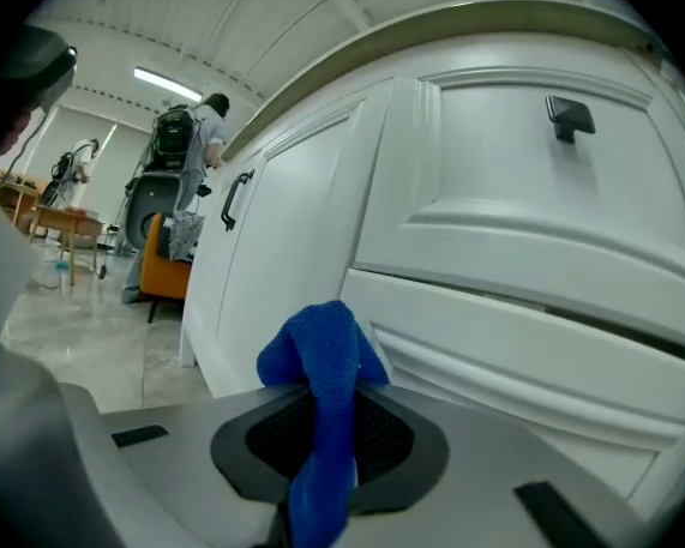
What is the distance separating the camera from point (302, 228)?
0.566 feet

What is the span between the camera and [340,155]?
16.3 cm

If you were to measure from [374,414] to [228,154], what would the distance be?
74.6 centimetres

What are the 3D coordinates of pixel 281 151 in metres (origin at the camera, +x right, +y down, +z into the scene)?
(-0.098, -0.202, 0.259)

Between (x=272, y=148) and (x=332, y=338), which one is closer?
(x=332, y=338)

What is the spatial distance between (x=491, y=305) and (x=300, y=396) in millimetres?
100

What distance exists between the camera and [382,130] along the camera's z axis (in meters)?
0.14

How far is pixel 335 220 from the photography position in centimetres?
14.7

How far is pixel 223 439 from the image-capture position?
3.4 cm

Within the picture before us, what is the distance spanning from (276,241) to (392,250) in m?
0.14

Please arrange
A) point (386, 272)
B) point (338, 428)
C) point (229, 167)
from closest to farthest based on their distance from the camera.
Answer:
point (338, 428) < point (386, 272) < point (229, 167)

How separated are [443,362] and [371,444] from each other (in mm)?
53

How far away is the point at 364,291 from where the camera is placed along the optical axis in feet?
0.37

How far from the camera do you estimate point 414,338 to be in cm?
8.8

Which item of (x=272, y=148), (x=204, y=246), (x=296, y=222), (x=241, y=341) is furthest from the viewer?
(x=204, y=246)

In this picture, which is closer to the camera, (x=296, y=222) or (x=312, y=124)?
(x=296, y=222)

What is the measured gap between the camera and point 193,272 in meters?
0.48

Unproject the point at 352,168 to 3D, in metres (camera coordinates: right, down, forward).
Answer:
(0.009, -0.092, 0.147)

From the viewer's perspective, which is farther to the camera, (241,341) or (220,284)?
(220,284)

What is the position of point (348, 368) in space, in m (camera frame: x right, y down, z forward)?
(0.003, 0.046, 0.081)

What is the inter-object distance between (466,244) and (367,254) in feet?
0.19

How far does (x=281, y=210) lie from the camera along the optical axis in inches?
8.22

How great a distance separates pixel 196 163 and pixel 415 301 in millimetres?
1382
